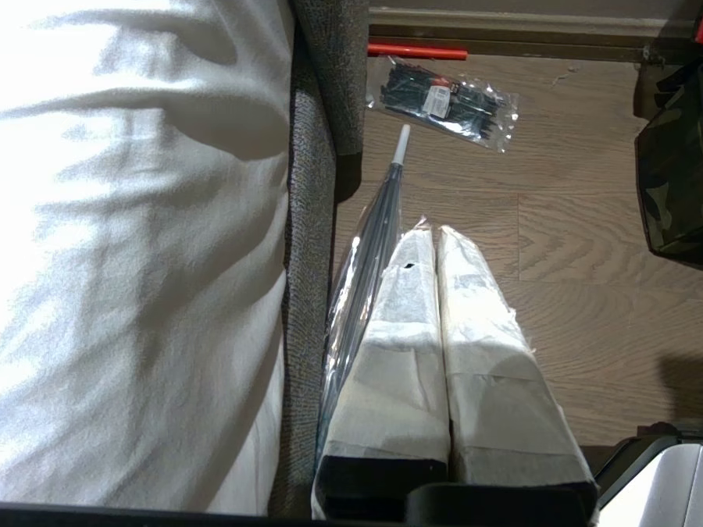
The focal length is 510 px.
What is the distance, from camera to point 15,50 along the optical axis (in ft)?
0.53

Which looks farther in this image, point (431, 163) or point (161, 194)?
point (431, 163)

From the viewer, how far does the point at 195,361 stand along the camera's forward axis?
0.22m

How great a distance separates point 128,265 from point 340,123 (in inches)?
16.10

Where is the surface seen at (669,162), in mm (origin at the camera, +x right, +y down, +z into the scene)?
(425, -136, 647)

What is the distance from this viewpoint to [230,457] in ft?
0.87

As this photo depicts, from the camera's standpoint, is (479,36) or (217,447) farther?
(479,36)

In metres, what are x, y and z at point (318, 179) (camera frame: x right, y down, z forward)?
(-0.032, -0.079, 0.486)

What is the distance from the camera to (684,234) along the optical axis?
2.053 feet

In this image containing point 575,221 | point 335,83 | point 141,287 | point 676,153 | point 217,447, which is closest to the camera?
point 141,287

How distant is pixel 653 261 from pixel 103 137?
73.0cm

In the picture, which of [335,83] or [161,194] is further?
[335,83]

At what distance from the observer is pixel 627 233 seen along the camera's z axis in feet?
2.31

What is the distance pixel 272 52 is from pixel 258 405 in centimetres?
22.3

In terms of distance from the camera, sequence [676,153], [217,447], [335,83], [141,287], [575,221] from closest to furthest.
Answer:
[141,287], [217,447], [335,83], [676,153], [575,221]

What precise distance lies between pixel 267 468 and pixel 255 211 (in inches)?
6.41

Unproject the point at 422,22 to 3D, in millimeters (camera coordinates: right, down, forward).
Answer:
(106, -362, 754)

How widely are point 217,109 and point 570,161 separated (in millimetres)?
643

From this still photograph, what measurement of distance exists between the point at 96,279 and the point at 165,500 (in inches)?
3.54

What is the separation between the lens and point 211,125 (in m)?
0.23

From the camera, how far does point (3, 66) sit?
0.16 metres

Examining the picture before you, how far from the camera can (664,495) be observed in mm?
392

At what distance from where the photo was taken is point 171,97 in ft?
0.64
